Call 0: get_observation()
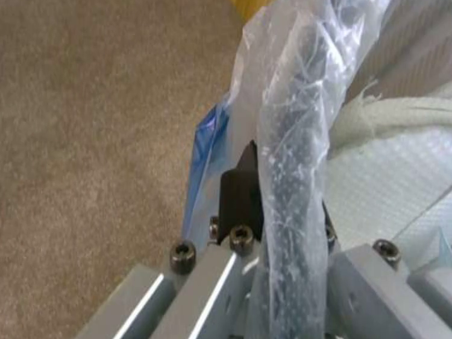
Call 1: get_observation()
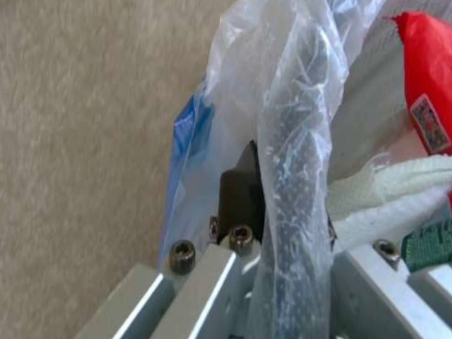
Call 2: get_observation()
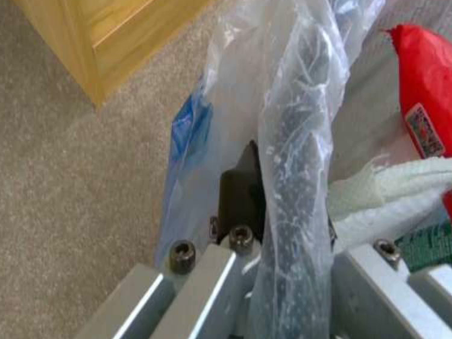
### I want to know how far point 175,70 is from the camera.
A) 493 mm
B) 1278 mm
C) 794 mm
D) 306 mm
A) 493 mm

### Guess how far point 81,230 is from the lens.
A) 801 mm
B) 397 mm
B) 397 mm

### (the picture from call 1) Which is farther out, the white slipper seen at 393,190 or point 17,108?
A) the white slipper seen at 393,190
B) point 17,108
B) point 17,108

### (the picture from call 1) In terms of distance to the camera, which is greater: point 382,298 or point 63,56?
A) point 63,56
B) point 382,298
A) point 63,56

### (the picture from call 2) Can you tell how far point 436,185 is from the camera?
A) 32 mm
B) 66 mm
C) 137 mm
C) 137 mm

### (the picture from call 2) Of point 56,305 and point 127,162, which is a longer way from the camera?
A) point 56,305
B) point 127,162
B) point 127,162

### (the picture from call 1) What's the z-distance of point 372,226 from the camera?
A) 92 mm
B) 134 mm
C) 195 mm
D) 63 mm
B) 134 mm

